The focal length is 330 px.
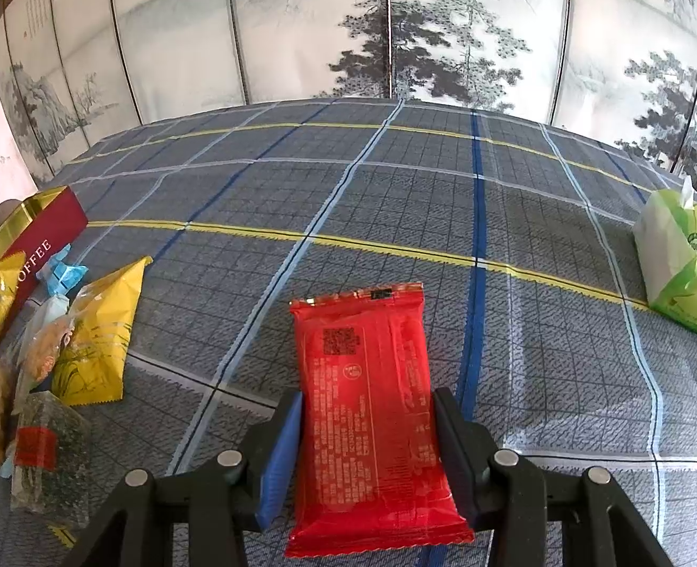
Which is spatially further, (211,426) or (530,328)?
(530,328)

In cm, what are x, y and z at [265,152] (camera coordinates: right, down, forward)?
(-8.7, -13.7, 31.3)

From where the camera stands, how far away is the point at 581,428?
101 millimetres

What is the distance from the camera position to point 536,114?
75.9cm

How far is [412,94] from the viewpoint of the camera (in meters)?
0.804

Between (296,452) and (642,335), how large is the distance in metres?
0.193

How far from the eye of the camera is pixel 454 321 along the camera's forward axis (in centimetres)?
14.9

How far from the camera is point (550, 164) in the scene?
0.278 metres

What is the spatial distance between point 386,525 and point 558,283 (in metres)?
0.157

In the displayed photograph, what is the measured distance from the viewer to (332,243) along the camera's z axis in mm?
196

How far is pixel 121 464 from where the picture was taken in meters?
0.104

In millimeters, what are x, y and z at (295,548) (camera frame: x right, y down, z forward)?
(-19, 86, 80)

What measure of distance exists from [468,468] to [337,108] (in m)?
0.457

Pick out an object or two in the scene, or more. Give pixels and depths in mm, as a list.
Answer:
- red packet [371,394]: 111 mm

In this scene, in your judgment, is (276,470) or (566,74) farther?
(566,74)

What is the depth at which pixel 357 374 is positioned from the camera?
0.117 metres

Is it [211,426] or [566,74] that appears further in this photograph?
[566,74]

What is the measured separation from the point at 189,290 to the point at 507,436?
0.593 feet
